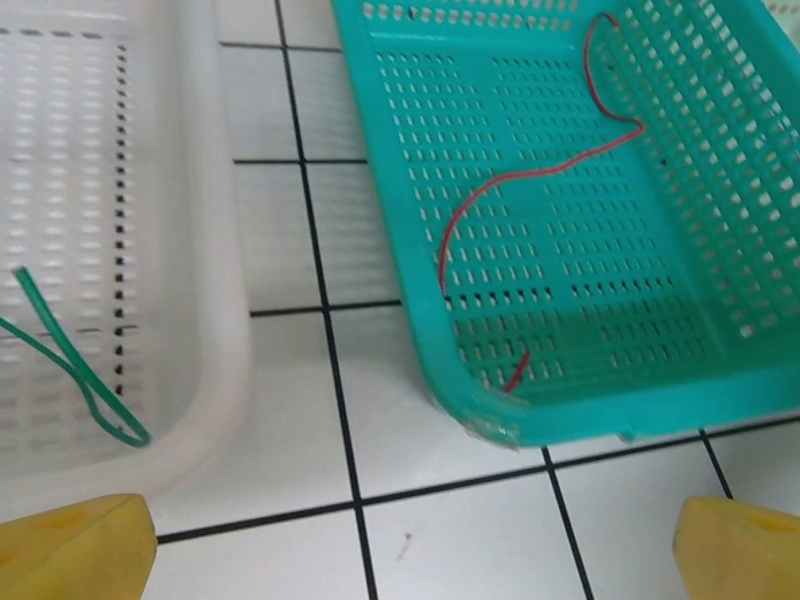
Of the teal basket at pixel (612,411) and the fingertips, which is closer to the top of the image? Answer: the teal basket at pixel (612,411)
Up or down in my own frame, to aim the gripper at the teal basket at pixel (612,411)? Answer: down
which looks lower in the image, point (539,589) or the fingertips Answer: point (539,589)
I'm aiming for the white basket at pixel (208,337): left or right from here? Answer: left
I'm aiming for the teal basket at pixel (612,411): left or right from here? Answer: right
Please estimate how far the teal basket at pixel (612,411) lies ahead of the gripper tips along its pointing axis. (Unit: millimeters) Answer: 71 mm
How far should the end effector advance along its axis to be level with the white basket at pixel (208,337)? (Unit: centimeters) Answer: 6.6 cm
